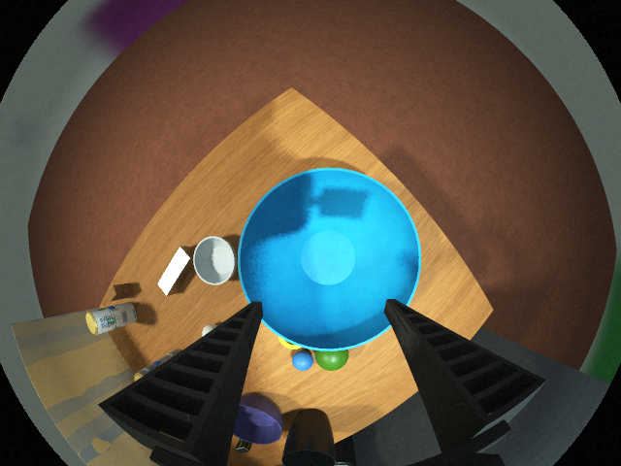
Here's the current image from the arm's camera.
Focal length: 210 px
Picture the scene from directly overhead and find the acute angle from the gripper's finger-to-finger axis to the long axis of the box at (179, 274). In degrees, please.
50

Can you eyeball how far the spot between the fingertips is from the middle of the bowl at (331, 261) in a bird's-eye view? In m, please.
0.023

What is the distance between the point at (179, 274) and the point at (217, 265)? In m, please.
0.078

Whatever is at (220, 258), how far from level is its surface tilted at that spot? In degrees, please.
0

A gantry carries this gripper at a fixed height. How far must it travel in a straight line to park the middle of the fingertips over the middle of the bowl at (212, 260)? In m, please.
0.183

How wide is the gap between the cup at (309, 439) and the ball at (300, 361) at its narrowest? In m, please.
0.112

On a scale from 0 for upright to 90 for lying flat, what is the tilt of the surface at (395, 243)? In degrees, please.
28

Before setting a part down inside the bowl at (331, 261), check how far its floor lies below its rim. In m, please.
0.104

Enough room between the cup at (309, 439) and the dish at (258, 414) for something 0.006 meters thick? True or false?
True.

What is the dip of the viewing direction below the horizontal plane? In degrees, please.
84

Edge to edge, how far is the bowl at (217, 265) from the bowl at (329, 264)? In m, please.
0.056

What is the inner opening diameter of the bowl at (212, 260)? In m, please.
0.076

